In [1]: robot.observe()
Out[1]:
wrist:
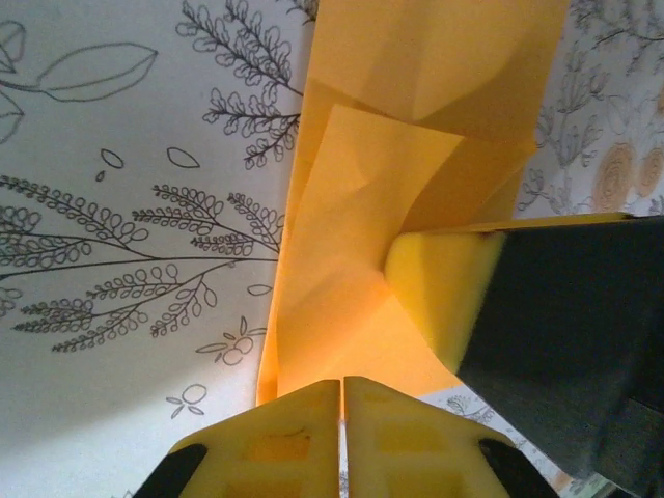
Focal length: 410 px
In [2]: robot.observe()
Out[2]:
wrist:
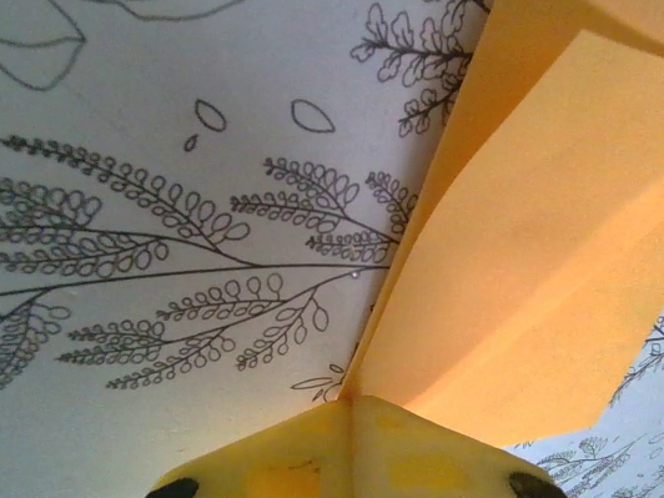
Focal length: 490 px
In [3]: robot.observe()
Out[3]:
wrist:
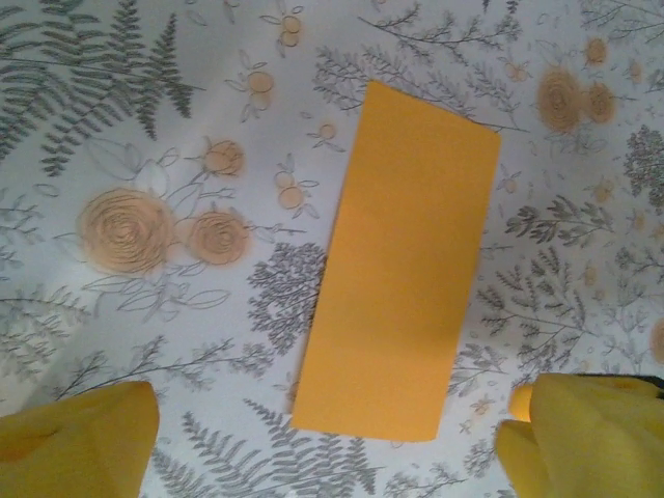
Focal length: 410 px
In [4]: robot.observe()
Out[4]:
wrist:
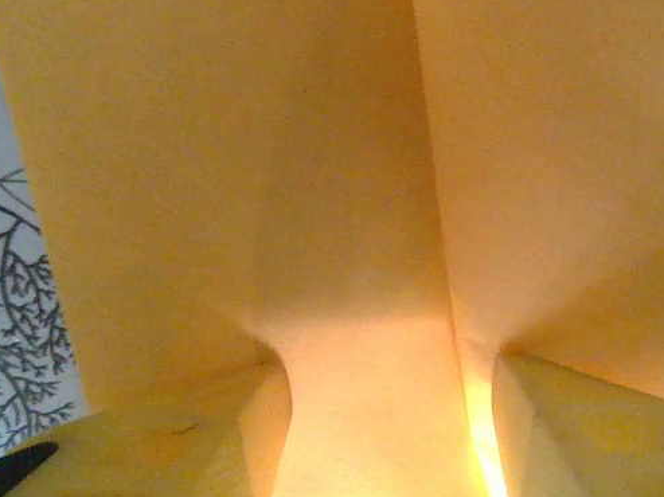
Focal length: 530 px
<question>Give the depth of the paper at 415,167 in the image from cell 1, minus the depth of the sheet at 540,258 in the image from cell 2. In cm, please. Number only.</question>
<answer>2.2</answer>
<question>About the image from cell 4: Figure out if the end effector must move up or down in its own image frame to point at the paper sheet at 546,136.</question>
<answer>up</answer>
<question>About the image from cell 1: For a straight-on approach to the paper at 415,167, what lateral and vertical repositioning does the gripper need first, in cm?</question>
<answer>right: 2.2, then up: 4.2</answer>
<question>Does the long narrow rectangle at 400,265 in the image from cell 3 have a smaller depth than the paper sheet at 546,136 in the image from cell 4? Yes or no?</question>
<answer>no</answer>
